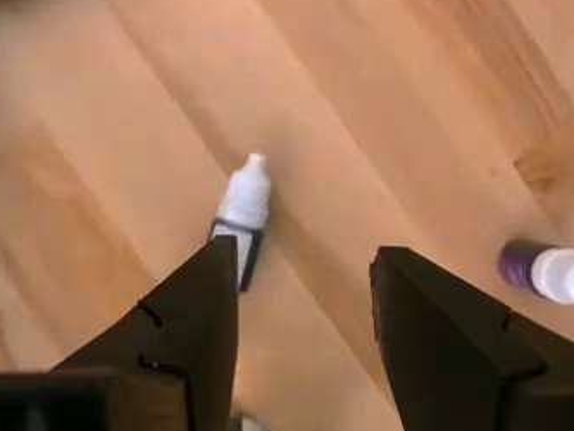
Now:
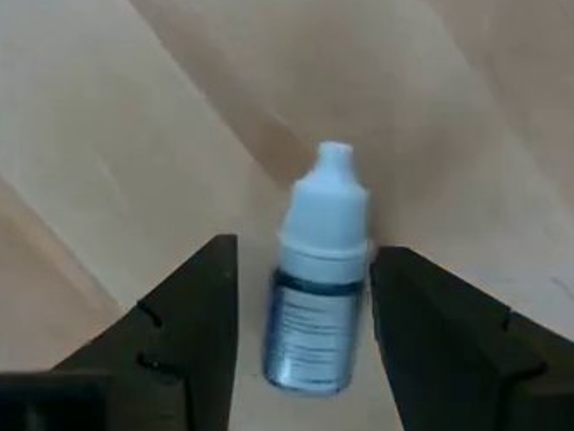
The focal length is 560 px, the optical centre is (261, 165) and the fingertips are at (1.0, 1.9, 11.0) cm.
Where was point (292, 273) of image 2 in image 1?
[224, 218]
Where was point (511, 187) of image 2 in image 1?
[365, 188]
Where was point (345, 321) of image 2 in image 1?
[250, 248]
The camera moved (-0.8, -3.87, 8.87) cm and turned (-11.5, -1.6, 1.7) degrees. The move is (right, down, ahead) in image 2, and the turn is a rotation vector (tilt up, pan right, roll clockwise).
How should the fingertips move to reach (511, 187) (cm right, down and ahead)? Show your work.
Match in image 1: (365, 188)
Lens distortion: small
With the camera's turn undone = (365, 188) rotated by (11.5, 1.6, -1.7) degrees = (382, 71)
Disparity in x = 382 − 511 = -129 px
Pixels from centre = 382 − 261 = 121 px
Depth = (focal length × move right − pixels from centre × move ahead) ÷ disparity = (560 × (-0.8) − 121 × 8.87) ÷ (-129) = (-448 − 1073.27) ÷ (-129) = -1521.27 ÷ (-129) = 11.8 cm
Right of the camera = (x − centre x) × depth ÷ focal length = (511 − 261) × 11.8 ÷ 560 = 5.3 cm
Down from the camera = (y − centre y) × depth ÷ focal length = (187 − 165) × 11.8 ÷ 560 = 0.5 cm
From the fingertips = (right, down, depth) − fingertips = (5.3, 0.5, 11.8) − (1.0, 1.9, 11.0) = (4.3, -1.4, 0.8) cm
Would closing now pinch that exact spot? maybe
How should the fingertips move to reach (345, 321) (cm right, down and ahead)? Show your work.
Match in image 1: (250, 248)
Lens distortion: small
With the camera's turn undone = (250, 248) rotated by (11.5, 1.6, -1.7) degrees = (267, 135)
Disparity in y = 135 − 321 = -186 px
Pixels from centre = 135 − 165 = -30 px
Depth = (focal length × move down − pixels from centre × move ahead) ÷ disparity = (560 × (-3.87) − (-30) × 8.87) ÷ (-186) = (-2167.2 − (-266.1)) ÷ (-186) = -1901.1 ÷ (-186) = 10.2 cm
Right of the camera = (x − centre x) × depth ÷ focal length = (345 − 261) × 10.2 ÷ 560 = 1.5 cm
Down from the camera = (y − centre y) × depth ÷ focal length = (321 − 165) × 10.2 ÷ 560 = 2.8 cm
From the fingertips = (right, down, depth) − fingertips = (1.5, 2.8, 10.2) − (1.0, 1.9, 11.0) = (0.5, 0.9, -0.8) cm
Would closing now pinch that exact spot? yes
